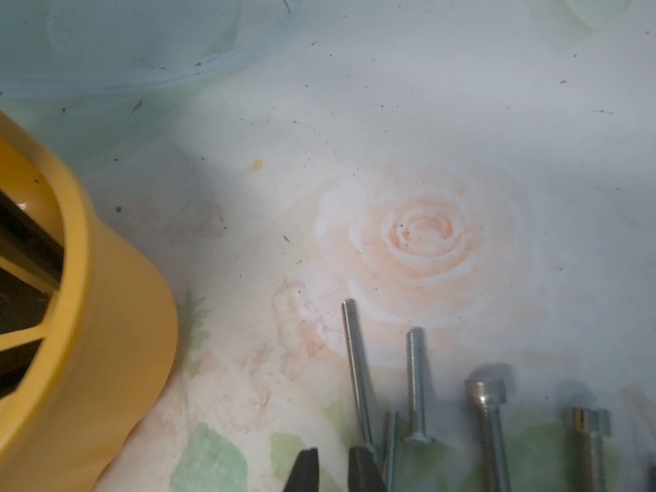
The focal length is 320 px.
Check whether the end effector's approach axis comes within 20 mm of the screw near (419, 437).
no
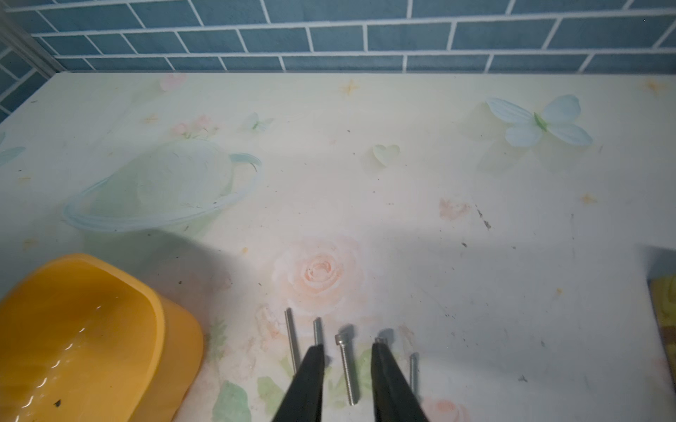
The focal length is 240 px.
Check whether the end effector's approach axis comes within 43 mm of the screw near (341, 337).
no
